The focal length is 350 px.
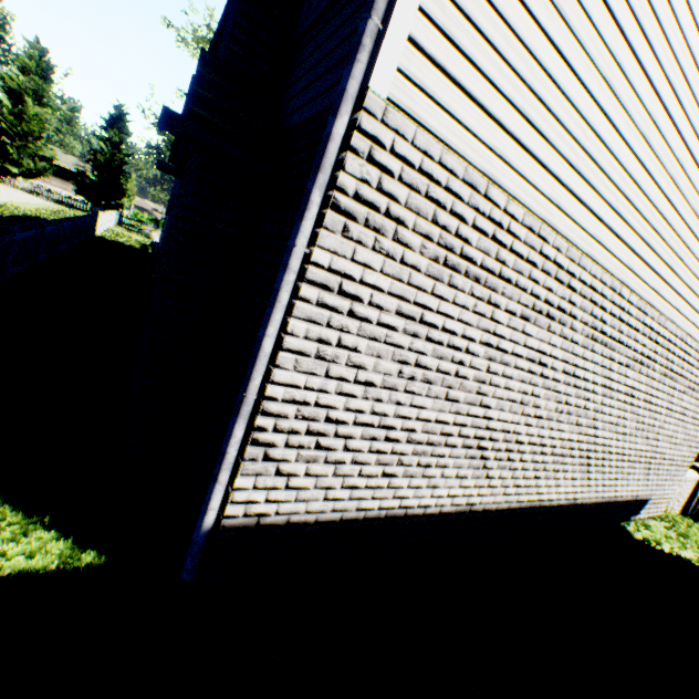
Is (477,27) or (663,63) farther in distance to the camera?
(663,63)

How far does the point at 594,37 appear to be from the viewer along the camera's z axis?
270cm

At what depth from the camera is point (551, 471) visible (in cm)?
475

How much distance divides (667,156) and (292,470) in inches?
190

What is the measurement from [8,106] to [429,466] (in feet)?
169

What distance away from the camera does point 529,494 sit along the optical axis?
4.66 meters

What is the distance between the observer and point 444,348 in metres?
3.02

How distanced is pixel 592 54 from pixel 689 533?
9868 mm

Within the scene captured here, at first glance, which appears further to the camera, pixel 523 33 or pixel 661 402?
pixel 661 402

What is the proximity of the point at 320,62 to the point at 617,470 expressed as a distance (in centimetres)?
710

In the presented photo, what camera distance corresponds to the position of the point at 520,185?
283 centimetres

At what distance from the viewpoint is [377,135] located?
2146 mm

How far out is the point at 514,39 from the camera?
2378 millimetres

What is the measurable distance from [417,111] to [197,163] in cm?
215

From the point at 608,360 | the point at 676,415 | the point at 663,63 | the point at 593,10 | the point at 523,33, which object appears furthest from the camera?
the point at 676,415

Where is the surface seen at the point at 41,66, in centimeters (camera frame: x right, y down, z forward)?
(-2920, -2680, 3349)

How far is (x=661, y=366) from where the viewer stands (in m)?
5.38

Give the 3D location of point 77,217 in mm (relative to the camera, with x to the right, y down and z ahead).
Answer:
(-10846, -5280, 14126)

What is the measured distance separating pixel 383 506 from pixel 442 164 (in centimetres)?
289

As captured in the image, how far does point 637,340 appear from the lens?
4.70 metres

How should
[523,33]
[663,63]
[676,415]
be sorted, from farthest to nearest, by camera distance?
[676,415] → [663,63] → [523,33]

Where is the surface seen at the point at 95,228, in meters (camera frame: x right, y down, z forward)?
(-14.45, -6.90, 20.14)

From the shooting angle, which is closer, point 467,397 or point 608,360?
point 467,397
